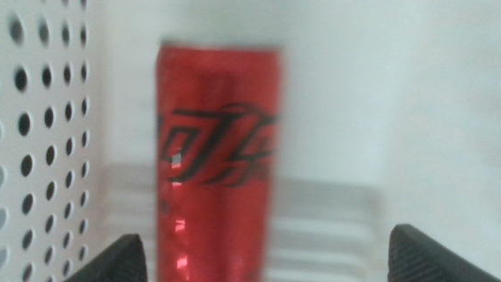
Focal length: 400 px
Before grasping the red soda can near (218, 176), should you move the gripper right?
No
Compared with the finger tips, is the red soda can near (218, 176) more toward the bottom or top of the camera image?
Top
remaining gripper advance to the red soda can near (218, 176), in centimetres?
Roughly 6.6 cm
